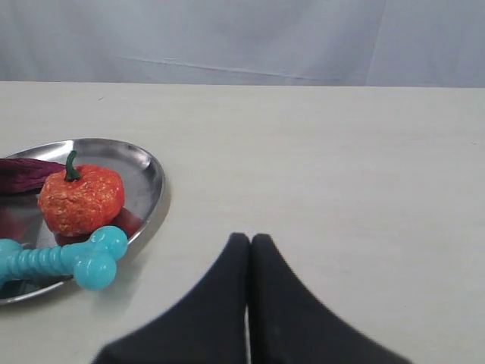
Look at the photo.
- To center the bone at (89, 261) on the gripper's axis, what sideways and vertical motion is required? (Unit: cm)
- The alignment correction needed for the bone at (89, 261) in the gripper's frame is 11.8 centimeters to the left and 9.8 centimeters down.
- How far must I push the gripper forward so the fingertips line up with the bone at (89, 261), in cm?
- 15.0 centimeters ahead.
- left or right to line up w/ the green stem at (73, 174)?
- Looks like left.
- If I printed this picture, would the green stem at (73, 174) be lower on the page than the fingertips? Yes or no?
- No.
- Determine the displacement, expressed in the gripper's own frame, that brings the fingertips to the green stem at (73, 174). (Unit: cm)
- The gripper should go 16.6 centimeters to the left, 6.4 centimeters down and 24.7 centimeters forward.
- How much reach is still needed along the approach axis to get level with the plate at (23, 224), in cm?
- About 25.9 centimeters along the axis.
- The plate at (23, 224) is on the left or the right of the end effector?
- From what I can see, left.
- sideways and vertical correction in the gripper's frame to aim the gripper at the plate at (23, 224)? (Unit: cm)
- The sideways and vertical offset from the gripper's axis to the plate at (23, 224) is 23.3 centimeters to the left and 12.5 centimeters down.
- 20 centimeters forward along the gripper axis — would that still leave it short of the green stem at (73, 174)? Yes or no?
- Yes
